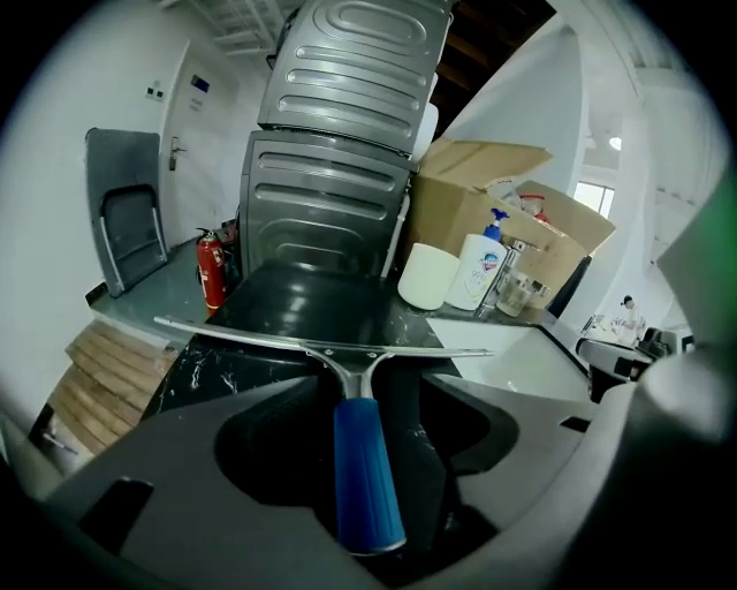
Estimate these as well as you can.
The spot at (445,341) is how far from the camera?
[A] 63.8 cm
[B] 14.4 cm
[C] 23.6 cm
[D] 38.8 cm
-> [C]
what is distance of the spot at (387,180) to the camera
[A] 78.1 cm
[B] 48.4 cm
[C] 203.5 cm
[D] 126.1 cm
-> [B]
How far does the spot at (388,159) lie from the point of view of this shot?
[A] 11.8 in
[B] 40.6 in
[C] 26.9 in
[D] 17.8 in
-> [D]
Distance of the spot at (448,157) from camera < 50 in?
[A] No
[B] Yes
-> [B]
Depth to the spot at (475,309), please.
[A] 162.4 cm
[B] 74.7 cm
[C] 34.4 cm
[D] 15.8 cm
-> [C]
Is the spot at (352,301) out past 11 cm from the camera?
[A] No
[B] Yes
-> [B]
